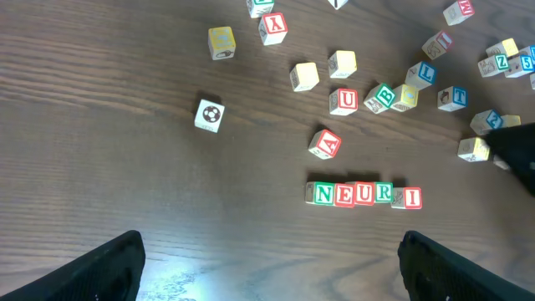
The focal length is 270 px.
Q: From the wrist camera's point of view, how high or low is the yellow-faced cube at pixel (303, 74) relative to the gripper's aim?
A: Up by 2 mm.
Q: Does the yellow-faced cube at pixel (303, 74) lie on the left-hand or right-hand side of the gripper?
A: Right.
Q: How far are the fingers' ends from the patterned cube at pixel (344, 96)?
A: 331 mm.
Q: What forward distance along the gripper's axis separates the fingertips from the yellow-faced cube at pixel (303, 74)?
A: 313 mm.
